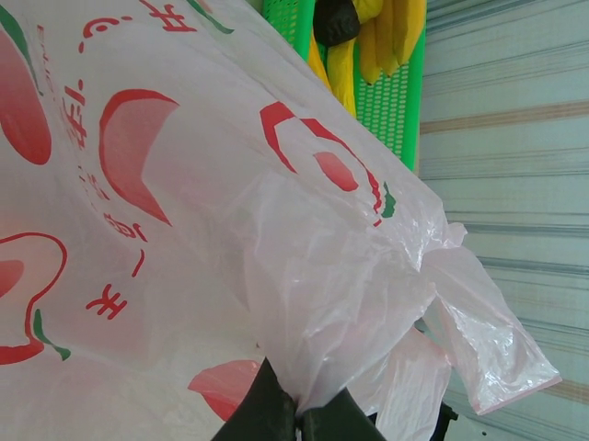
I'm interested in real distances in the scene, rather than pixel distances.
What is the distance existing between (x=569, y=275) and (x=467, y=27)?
1.794 feet

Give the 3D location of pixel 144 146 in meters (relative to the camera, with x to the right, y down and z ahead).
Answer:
(-0.042, -0.021, 0.103)

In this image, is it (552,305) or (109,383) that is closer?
(109,383)

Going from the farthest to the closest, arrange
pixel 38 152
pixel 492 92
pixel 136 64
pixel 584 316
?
1. pixel 492 92
2. pixel 584 316
3. pixel 38 152
4. pixel 136 64

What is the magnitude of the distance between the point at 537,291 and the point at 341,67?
1.922 feet

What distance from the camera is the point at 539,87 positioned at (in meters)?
0.688

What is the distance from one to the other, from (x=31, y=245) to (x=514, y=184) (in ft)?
2.633

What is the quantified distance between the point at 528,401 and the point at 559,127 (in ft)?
1.779

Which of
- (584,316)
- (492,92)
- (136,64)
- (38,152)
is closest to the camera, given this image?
(136,64)

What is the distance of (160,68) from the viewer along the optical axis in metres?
0.103

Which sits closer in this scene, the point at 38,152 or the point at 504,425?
the point at 38,152

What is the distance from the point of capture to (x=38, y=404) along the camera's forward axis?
149mm

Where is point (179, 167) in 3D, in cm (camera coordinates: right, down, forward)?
(-3.0, -1.4, 9.9)

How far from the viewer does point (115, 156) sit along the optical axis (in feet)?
0.361

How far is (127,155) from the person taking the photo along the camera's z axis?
0.107m

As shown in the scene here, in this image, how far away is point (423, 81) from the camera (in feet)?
2.715

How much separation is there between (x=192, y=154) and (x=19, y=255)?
0.114 meters

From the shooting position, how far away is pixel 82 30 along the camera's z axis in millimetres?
108

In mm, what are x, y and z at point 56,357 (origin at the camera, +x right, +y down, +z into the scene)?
(-103, 62, 157)

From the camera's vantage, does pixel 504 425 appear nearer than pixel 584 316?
No

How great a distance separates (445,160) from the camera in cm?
80.2

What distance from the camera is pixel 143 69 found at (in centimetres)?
10.3
